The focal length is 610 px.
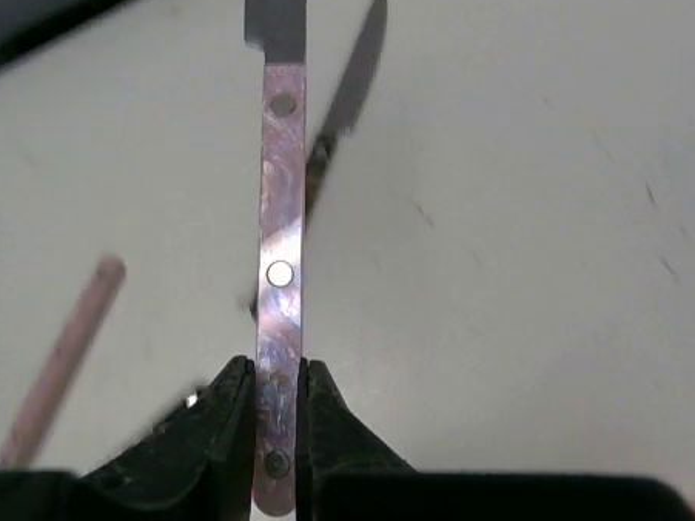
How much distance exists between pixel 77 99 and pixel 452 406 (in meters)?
0.281

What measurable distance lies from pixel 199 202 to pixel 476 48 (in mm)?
191

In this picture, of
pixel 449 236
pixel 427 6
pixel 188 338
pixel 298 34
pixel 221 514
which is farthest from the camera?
pixel 427 6

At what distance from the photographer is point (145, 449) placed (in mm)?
84

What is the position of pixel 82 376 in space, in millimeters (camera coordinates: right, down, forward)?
(-137, 60, 298)

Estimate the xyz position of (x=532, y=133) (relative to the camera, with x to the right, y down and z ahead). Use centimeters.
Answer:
(10.5, -7.2, 35.8)

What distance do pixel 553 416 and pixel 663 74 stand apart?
0.710 feet

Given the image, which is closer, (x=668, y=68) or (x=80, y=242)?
(x=80, y=242)

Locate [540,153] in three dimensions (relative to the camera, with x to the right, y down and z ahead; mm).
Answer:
(108, -60, 353)

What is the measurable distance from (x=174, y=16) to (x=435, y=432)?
29.8 centimetres

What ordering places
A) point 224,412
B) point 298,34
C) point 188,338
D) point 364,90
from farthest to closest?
point 364,90 > point 188,338 > point 298,34 > point 224,412

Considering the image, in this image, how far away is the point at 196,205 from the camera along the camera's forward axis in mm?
337

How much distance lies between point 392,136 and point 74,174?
184 millimetres

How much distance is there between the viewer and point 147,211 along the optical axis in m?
0.335

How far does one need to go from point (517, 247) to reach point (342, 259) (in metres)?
0.093

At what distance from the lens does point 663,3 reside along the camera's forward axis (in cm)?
39.5

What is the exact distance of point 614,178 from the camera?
349 mm

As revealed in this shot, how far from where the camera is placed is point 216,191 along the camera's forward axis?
340 millimetres

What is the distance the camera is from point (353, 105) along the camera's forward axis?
363 millimetres

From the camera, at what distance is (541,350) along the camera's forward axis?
31.1cm

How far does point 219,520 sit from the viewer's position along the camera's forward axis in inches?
2.61

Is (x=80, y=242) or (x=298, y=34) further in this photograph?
(x=80, y=242)
